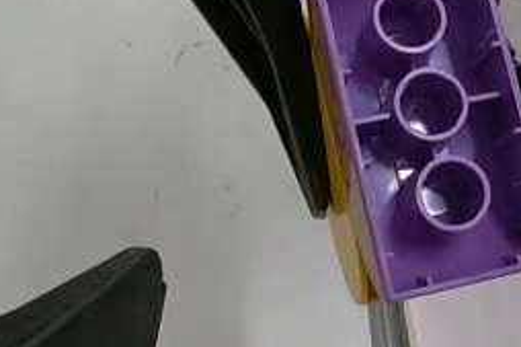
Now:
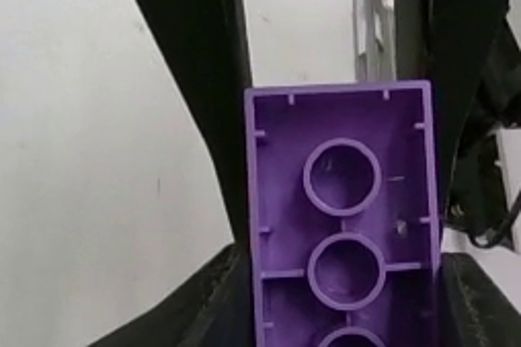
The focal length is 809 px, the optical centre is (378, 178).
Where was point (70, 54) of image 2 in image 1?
[62, 73]
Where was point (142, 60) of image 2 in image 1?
[132, 74]
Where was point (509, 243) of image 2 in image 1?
hidden
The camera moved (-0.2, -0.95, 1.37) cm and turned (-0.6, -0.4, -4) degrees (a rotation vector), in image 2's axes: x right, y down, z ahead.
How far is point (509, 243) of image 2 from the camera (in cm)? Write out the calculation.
In image 1: hidden, so can't triangulate
Depth by eye: about 68.2 cm
